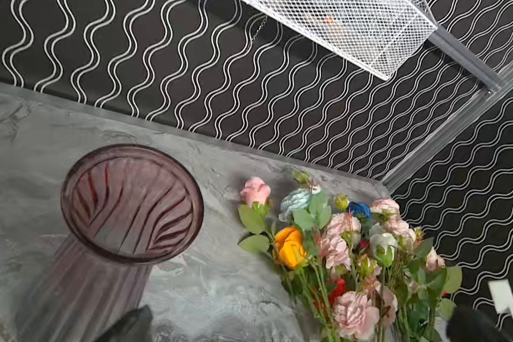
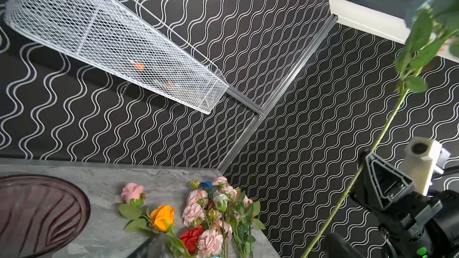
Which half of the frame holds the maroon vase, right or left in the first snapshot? left
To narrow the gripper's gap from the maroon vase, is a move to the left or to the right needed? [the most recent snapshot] left
